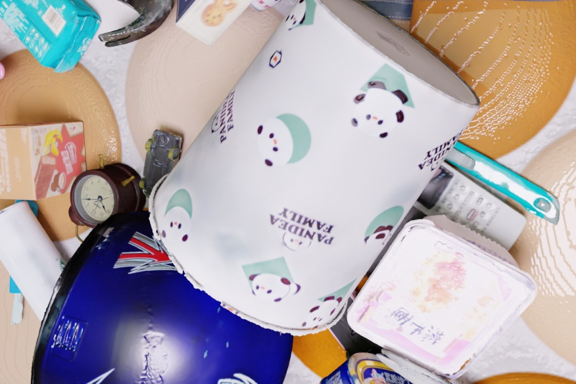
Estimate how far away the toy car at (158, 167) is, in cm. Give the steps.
Edge pixels: (158, 129), (148, 197)
Physical size ~ 8.6 cm
Size in pixels = sqrt((158 - 148)**2 + (197 - 129)**2) = 69 px
Focal length ~ 600 px
Distance = focal length * physical size / size in pixels = 600 * 8.6 / 69 = 74.8 cm
